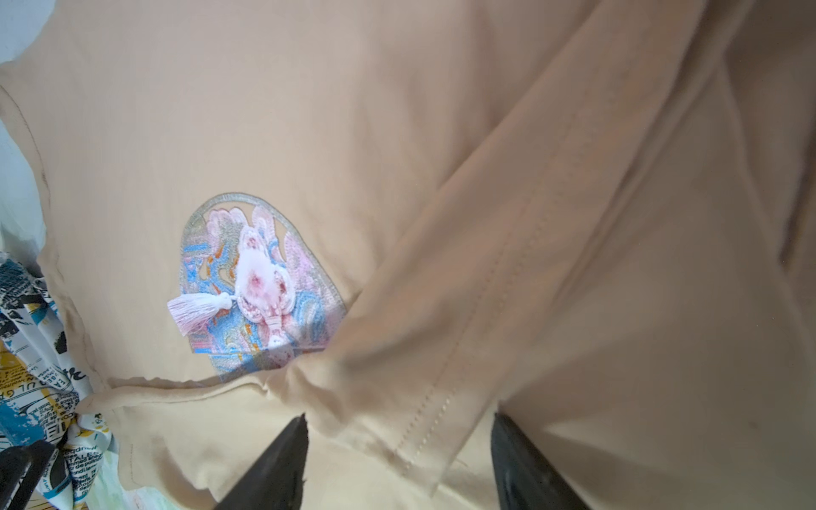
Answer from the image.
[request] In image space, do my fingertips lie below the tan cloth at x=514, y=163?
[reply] Yes.
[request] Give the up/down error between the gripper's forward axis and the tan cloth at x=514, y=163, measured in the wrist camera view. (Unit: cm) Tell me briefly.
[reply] Around 7.6cm up, I think.
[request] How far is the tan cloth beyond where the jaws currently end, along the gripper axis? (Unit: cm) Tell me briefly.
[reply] Roughly 2.4cm ahead of the tips.
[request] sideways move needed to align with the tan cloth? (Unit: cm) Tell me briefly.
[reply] Should be 3.4cm right.
